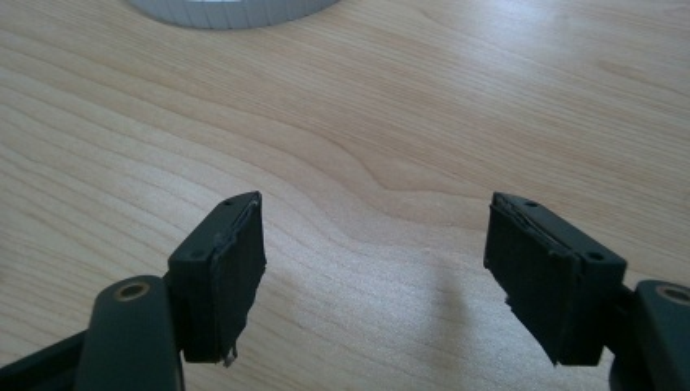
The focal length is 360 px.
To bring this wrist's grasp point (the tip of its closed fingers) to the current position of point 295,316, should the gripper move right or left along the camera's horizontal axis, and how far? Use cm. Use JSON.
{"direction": "left", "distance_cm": 2.5}

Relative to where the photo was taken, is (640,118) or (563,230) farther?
(640,118)

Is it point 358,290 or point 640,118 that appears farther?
point 640,118

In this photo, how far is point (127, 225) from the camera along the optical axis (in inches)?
5.26

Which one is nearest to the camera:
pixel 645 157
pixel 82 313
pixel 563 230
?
pixel 563 230

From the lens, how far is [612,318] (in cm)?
6.6

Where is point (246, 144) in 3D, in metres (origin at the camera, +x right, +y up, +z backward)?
(-0.042, 0.022, -0.151)

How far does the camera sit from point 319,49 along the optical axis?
17.7 centimetres

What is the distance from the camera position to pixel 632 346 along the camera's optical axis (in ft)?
0.199

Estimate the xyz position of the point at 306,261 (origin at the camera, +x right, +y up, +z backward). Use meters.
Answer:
(-0.013, -0.024, -0.127)

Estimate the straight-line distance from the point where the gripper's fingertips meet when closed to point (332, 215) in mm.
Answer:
26

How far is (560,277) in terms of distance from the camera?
6.9 centimetres

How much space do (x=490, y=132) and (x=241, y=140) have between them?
10.7cm

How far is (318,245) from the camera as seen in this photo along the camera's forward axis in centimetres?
13.0

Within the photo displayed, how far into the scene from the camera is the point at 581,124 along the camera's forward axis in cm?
15.5

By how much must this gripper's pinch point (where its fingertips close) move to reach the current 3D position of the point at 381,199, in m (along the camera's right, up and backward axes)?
(0.006, 0.005, -0.026)

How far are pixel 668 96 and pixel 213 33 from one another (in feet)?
0.728

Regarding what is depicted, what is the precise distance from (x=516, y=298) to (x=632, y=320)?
0.025m

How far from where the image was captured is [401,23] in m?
0.186

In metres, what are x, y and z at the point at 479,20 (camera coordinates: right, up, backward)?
(0.072, 0.093, -0.188)

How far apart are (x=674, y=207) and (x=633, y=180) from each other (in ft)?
0.054

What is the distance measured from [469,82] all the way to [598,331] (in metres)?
0.128

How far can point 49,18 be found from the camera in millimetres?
190

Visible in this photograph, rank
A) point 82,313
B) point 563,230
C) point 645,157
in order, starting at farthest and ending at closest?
point 645,157 > point 82,313 > point 563,230

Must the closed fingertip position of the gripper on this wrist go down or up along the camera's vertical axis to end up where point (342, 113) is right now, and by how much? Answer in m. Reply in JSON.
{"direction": "up", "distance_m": 0.043}

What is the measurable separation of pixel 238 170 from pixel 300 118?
36 millimetres

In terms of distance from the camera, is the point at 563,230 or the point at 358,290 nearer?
the point at 563,230
